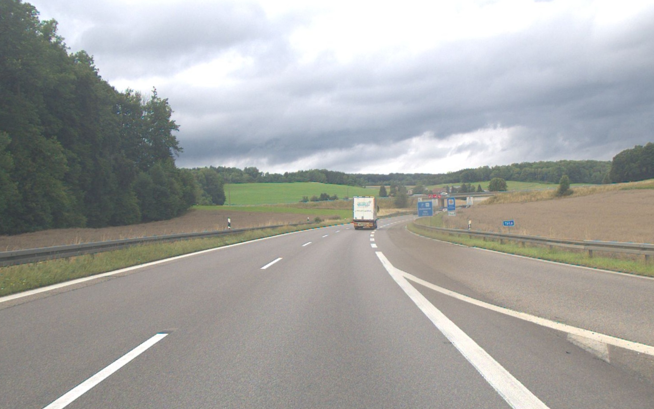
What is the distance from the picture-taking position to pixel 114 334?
9459 mm

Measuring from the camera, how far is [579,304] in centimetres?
1311

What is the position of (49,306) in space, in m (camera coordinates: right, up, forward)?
(-4.64, -1.64, 12.18)

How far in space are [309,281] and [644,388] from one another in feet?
37.0

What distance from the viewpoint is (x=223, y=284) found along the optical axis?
16234mm

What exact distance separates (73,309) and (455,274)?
36.4 ft

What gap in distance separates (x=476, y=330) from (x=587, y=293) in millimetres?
5841

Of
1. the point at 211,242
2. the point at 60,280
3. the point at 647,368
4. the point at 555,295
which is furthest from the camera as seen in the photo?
the point at 211,242

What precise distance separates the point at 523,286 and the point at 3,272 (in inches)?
451

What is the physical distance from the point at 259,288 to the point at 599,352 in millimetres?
8757

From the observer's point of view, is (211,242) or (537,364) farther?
(211,242)

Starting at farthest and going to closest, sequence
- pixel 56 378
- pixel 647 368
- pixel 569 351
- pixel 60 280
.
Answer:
pixel 60 280 > pixel 569 351 > pixel 647 368 > pixel 56 378

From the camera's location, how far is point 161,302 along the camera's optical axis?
1294 cm

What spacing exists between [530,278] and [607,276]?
2.09m

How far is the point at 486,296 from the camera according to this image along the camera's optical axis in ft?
47.4

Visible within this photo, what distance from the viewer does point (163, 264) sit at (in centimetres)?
2314

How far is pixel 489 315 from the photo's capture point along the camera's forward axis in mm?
11541

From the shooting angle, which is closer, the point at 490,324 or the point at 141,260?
the point at 490,324

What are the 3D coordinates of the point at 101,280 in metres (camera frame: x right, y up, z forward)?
(-5.43, -1.74, 17.46)

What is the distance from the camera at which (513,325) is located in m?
10.6

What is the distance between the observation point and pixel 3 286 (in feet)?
46.9

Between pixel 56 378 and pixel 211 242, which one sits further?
pixel 211 242

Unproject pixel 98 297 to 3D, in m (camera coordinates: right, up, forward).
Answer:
(-4.35, -1.68, 13.82)
